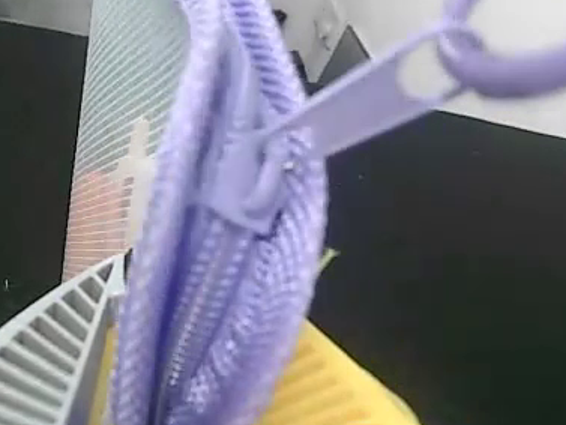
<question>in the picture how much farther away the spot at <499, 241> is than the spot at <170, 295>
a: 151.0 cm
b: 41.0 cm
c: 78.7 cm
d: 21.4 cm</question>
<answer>b</answer>
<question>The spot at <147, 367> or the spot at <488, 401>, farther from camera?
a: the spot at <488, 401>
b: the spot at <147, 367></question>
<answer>a</answer>
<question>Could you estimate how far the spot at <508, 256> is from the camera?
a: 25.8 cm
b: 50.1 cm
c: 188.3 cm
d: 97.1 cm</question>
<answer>b</answer>
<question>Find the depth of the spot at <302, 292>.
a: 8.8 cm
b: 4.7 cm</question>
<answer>a</answer>
